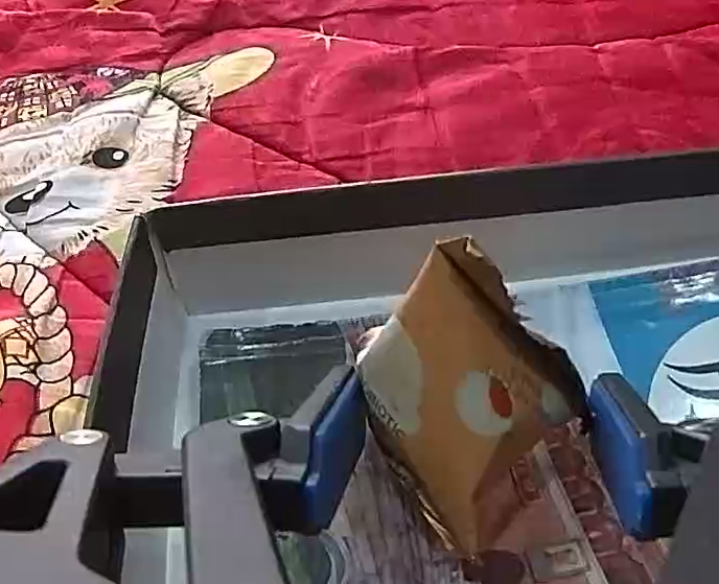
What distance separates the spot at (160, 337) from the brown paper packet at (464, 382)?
3.7 inches
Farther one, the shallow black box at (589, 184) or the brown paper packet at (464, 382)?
The shallow black box
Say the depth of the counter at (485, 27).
13.0 inches
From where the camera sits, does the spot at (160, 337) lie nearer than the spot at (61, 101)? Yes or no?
Yes
